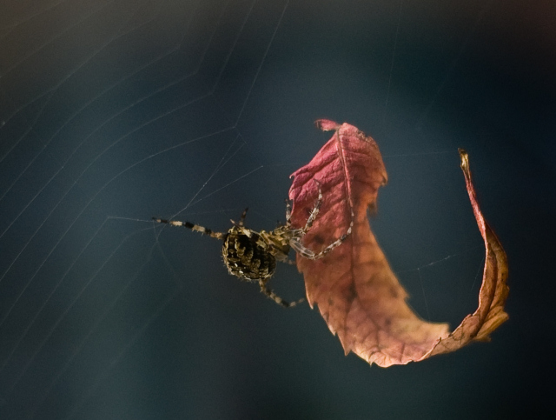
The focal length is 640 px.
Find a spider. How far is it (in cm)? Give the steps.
Position in the image: (262, 247)
Opposite edges: (153, 219), (340, 243)
Size in pixels = √((340 - 153)² + (243 - 219)²) = 189 px
Physical size ≈ 3.4 cm
Distance from the camera = focal length · physical size / size in pixels = 640 · 3.4 / 189 = 11.5 cm
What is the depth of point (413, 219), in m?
0.139
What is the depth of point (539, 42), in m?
0.134
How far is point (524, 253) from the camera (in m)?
0.149
